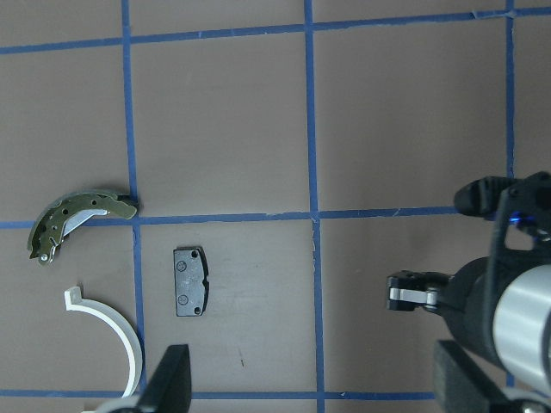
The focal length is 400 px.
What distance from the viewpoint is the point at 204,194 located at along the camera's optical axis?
0.52m

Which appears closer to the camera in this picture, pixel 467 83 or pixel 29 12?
pixel 467 83

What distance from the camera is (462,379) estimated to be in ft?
0.40

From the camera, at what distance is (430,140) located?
0.50 meters

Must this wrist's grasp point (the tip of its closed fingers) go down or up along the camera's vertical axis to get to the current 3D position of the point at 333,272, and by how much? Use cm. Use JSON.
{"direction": "down", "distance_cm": 2.6}

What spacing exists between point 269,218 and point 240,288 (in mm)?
100

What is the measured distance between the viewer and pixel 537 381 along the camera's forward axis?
19.3 centimetres

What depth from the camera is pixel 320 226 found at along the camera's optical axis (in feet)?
1.69

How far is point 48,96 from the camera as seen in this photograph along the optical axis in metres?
0.53

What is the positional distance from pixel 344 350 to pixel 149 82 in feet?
1.42

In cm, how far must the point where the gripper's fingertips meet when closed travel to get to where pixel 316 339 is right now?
38.1

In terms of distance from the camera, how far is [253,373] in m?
0.53

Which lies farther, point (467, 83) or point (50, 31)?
point (50, 31)

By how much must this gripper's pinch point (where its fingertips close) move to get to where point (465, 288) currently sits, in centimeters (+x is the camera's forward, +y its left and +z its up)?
(11.7, -11.8, 0.1)

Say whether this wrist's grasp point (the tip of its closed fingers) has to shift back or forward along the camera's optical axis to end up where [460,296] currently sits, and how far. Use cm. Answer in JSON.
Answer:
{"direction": "forward", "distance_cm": 11.7}

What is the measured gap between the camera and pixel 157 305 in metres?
0.54

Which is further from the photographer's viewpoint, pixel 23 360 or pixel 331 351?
pixel 23 360

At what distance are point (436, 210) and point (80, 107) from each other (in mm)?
482

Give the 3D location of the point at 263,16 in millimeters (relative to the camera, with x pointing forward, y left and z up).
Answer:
(507, 18, 243)

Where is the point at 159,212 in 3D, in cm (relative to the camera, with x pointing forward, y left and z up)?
(53.0, 15.7, -0.6)

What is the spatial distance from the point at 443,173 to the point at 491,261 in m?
0.26

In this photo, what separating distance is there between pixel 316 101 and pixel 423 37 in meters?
0.15

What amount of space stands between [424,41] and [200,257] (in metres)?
0.39

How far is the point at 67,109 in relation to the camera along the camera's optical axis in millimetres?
533

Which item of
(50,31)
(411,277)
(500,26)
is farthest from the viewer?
(50,31)

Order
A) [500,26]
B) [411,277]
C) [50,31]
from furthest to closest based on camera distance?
[50,31]
[500,26]
[411,277]

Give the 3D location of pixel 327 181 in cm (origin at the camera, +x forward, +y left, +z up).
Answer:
(51.1, -6.4, 3.3)
